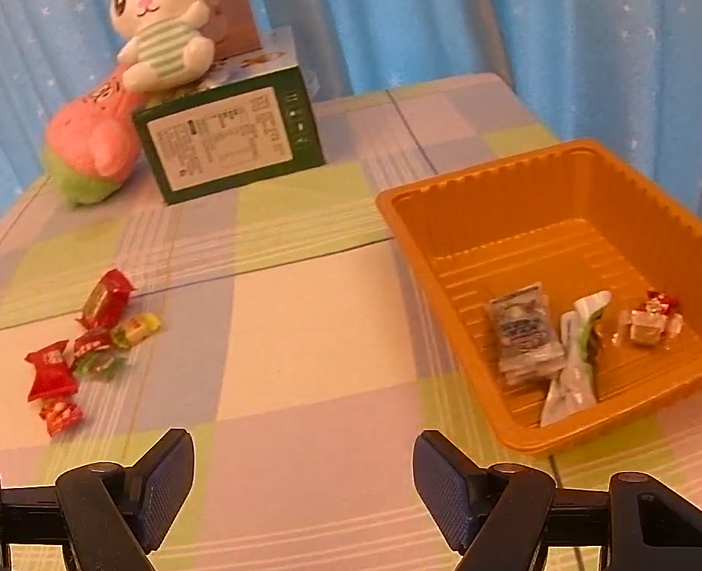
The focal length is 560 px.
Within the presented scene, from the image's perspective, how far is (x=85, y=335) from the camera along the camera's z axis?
18.84 inches

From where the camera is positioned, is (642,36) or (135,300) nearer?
(135,300)

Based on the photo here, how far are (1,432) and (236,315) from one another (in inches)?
9.40

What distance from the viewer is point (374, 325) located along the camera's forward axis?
0.45 meters

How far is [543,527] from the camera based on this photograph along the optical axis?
7.7 cm

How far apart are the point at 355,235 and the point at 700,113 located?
74.3 centimetres

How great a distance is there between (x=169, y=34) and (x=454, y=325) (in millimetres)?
482

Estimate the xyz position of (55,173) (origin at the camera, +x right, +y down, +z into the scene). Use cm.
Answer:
(-40.2, -15.7, 70.0)

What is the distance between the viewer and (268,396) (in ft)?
1.34

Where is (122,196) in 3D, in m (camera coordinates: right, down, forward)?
(-0.310, -0.124, 0.730)

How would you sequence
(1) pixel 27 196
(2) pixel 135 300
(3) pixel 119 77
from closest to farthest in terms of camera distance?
(2) pixel 135 300 < (3) pixel 119 77 < (1) pixel 27 196

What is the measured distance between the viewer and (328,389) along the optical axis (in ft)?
1.32

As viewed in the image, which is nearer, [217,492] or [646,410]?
[646,410]

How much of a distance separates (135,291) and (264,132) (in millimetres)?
236

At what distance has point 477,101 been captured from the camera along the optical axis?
748 millimetres

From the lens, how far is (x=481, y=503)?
0.309 ft

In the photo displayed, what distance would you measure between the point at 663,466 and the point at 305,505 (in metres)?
0.22

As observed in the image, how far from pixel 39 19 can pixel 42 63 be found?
4.12 inches

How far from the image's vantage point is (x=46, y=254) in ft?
2.13

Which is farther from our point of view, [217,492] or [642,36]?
[642,36]

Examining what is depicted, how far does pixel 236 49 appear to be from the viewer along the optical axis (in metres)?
0.70

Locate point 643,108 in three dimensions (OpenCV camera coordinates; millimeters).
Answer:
(489, -293, 829)

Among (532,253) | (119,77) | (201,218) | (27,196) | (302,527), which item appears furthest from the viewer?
(27,196)
